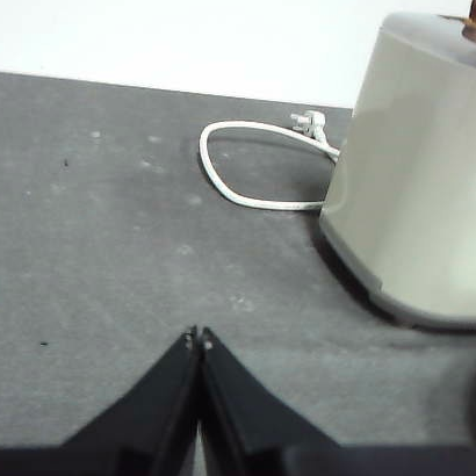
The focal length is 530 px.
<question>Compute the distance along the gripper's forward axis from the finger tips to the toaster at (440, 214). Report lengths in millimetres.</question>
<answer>186 mm</answer>
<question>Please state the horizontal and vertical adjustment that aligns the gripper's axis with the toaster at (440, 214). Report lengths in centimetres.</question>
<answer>14.5 cm to the right, 2.5 cm down</answer>
